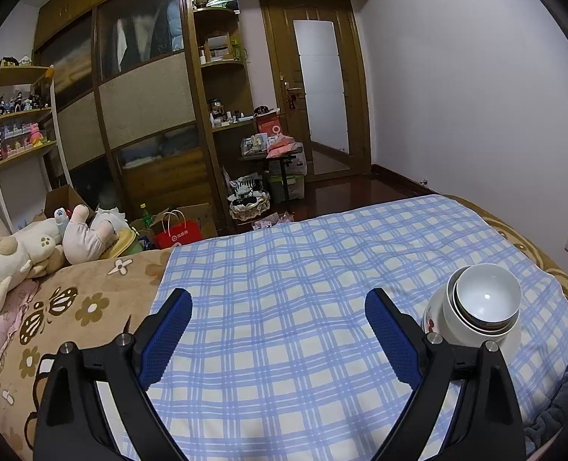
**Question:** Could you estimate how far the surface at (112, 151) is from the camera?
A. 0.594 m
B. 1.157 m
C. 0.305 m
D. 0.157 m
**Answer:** B

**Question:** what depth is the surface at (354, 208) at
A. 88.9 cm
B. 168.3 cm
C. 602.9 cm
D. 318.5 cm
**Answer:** B

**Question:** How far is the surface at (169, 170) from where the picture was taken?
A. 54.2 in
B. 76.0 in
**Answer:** A

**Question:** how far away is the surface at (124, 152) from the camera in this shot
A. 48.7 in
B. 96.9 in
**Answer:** A

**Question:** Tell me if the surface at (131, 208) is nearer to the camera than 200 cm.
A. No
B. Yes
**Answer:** B

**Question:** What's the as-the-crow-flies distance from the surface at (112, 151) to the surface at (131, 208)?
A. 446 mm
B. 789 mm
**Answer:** A

